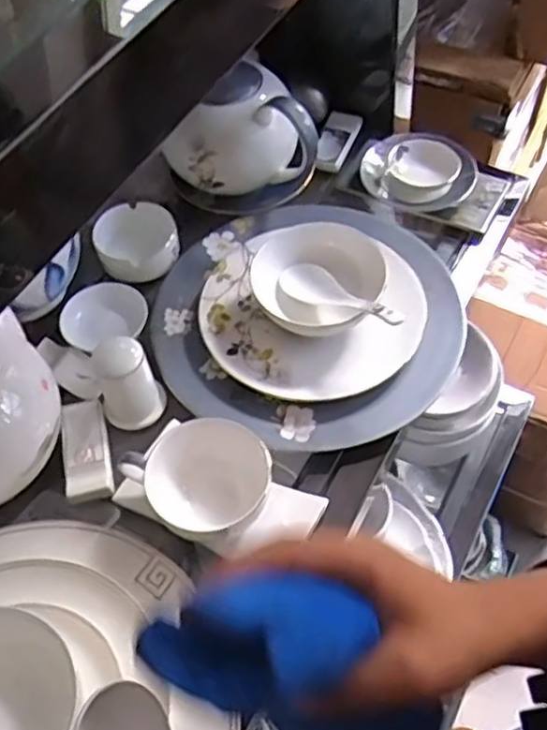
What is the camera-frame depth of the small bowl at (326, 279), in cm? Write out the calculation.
Edges: (248, 279), (387, 279)
True span across the view ≈ 11.5 cm
Span in pixels = 387 - 248 = 139 px
Focal length ≈ 700 px
Distance from the camera = focal length × true span / span in pixels = 700 × 11.5 / 139 = 57.9 cm
